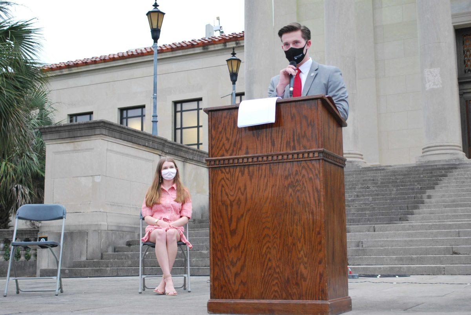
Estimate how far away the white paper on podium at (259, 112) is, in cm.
408.2
